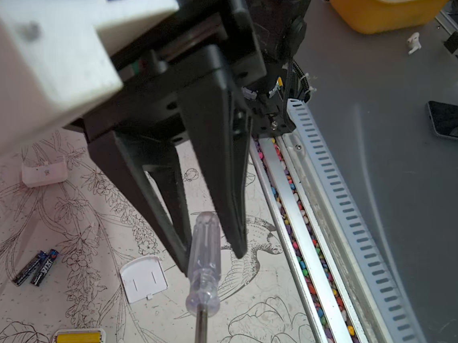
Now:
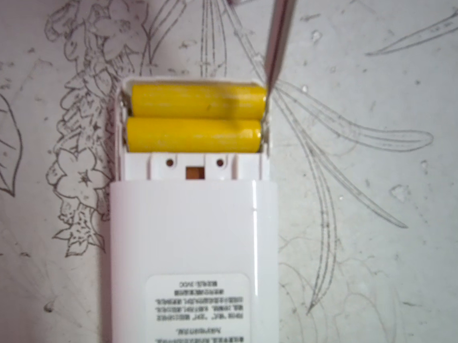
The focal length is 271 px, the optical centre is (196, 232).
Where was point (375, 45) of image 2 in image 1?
[177, 315]
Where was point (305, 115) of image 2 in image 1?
[152, 341]
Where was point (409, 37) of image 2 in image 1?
[189, 312]
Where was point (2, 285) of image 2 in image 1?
out of view
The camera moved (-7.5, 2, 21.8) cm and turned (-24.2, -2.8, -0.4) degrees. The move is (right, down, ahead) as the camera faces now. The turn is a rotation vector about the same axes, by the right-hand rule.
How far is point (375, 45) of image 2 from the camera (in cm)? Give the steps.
In image 1: (177, 315)
Lens distortion: small, but non-square pixels can throw off triangulation
Depth: about 10.4 cm
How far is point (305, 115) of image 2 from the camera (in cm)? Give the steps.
In image 1: (152, 341)
Lens distortion: small, but non-square pixels can throw off triangulation
Depth: about 10.2 cm
